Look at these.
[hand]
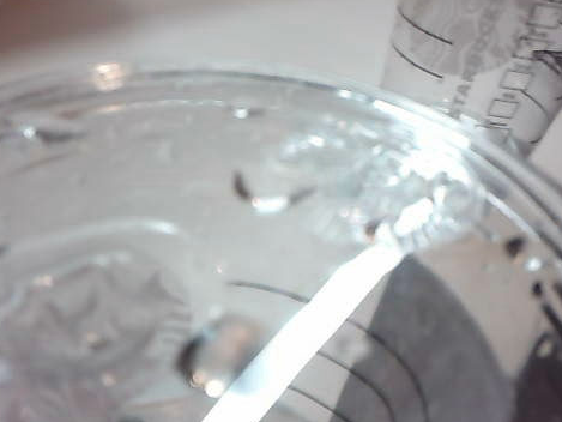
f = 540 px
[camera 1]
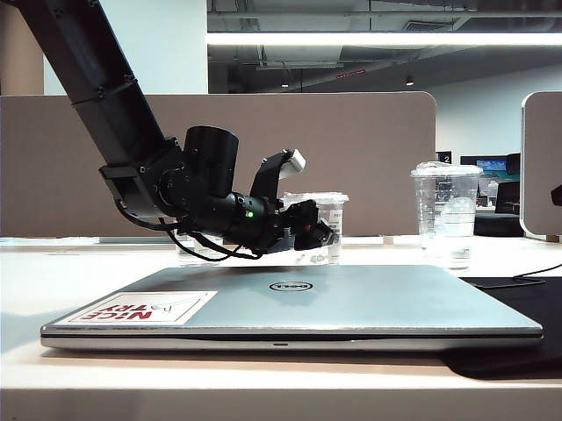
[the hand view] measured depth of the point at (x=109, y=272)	8 inches
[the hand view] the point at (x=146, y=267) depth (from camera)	8 inches
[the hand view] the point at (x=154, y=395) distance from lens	7 inches
